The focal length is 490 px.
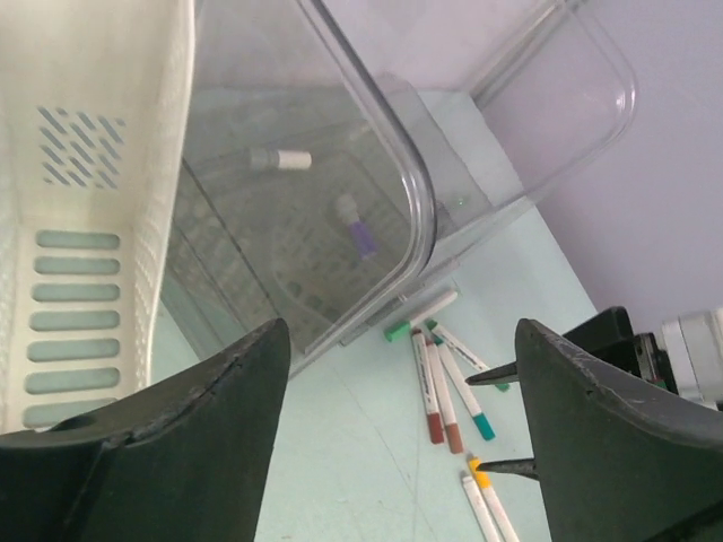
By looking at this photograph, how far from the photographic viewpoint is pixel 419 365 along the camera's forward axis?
20.48 inches

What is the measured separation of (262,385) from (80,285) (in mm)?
348

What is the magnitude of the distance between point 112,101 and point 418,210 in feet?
0.735

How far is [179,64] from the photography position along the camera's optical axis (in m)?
0.240

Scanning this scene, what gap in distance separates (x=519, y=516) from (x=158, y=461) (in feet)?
1.700

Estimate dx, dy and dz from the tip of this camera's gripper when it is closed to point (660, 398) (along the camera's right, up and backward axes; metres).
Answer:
(0.041, -0.005, 0.067)

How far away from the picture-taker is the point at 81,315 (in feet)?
1.311

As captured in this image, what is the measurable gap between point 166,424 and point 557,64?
404 millimetres

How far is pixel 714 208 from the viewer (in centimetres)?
59.7

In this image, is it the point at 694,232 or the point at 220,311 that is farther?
the point at 694,232

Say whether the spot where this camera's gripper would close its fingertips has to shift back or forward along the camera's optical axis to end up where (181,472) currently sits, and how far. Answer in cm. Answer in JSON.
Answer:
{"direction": "back", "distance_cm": 6.7}

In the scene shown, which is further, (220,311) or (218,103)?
(220,311)

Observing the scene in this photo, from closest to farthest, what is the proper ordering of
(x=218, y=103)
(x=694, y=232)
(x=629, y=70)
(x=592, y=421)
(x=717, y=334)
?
(x=592, y=421), (x=717, y=334), (x=218, y=103), (x=629, y=70), (x=694, y=232)

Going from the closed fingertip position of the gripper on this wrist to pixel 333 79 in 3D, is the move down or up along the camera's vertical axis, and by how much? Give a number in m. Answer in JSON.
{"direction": "up", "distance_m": 0.096}

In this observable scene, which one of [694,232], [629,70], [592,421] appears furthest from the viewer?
[694,232]

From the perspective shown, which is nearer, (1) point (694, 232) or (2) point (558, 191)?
(1) point (694, 232)

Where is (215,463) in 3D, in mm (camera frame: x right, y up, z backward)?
(-28, -37, -95)

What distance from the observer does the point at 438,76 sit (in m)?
0.709

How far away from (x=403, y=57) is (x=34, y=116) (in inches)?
18.56

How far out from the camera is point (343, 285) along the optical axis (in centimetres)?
25.8

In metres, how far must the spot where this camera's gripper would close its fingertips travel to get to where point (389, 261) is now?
0.073

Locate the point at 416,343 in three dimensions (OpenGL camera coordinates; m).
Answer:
(0.061, -0.080, -0.530)

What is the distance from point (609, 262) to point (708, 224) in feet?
0.500

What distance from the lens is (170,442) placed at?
78 millimetres

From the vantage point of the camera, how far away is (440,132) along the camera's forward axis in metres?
0.491

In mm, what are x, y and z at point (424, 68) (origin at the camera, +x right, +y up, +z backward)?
(91, 289, -686)

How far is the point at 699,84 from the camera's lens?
580 millimetres
